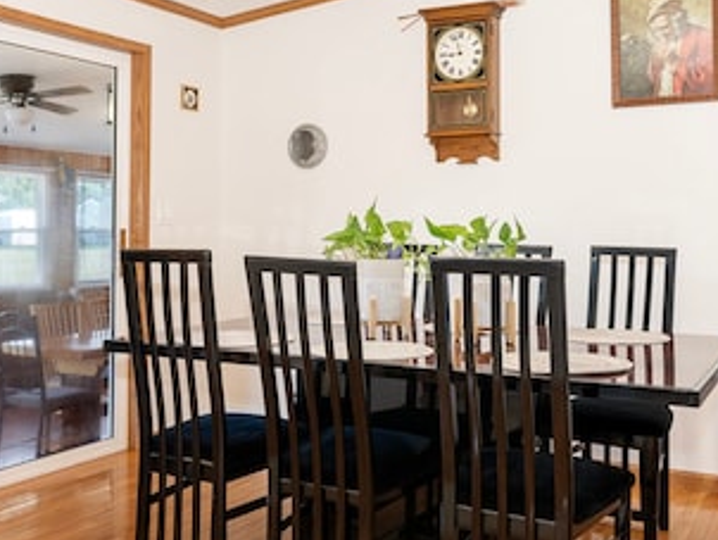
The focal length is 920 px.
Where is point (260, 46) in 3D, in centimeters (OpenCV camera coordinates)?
(-55, -126, 510)

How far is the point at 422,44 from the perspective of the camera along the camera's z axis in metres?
4.63

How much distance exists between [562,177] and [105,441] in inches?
102

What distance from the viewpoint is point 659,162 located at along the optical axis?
13.3 ft

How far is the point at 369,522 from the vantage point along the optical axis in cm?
245

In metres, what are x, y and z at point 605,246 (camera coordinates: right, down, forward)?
(1.10, -0.11, 4.05)

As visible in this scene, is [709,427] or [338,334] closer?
[338,334]

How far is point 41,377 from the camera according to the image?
4.32 meters

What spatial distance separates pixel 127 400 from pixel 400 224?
236 centimetres

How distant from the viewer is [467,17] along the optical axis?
440cm

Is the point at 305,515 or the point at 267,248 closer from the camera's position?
the point at 305,515

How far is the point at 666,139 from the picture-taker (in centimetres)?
404

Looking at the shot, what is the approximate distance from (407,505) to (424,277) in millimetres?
883

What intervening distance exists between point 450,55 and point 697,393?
8.88 ft

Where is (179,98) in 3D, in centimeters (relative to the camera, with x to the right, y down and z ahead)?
(-95, -92, 490)

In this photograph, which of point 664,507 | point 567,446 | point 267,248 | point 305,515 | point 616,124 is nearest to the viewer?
point 567,446

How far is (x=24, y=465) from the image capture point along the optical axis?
4.24 metres

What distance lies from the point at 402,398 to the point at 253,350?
1.12 metres

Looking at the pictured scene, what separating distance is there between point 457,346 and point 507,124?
207 cm

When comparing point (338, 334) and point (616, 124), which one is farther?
point (616, 124)

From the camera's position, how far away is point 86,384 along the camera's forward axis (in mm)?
4558

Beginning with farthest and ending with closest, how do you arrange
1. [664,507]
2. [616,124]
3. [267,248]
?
[267,248] → [616,124] → [664,507]

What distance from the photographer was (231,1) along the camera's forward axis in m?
4.87
